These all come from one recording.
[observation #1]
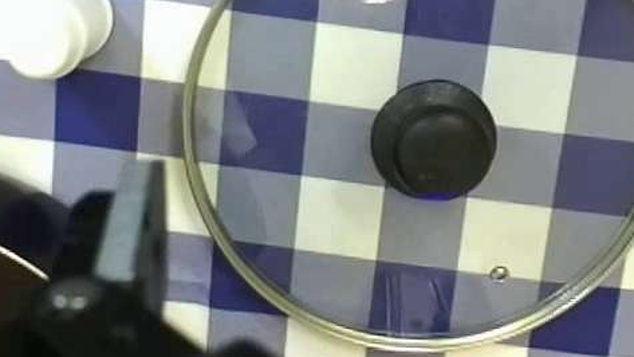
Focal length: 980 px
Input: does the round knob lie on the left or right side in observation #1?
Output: right
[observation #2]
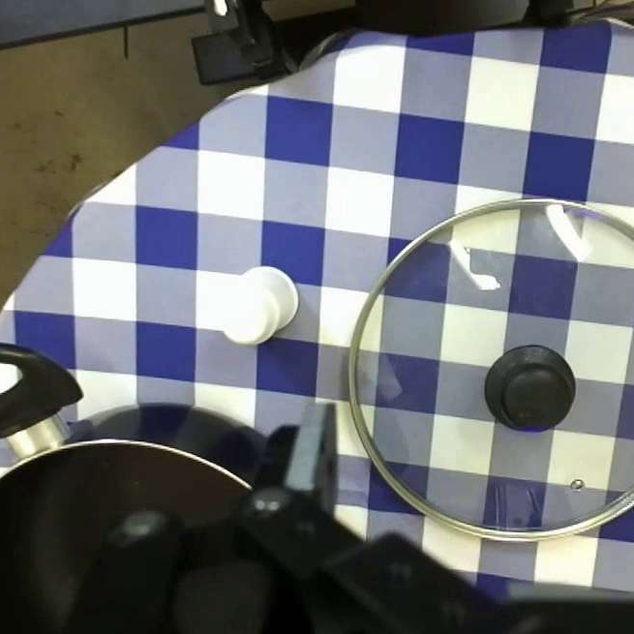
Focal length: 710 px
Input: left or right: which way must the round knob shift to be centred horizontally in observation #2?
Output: left
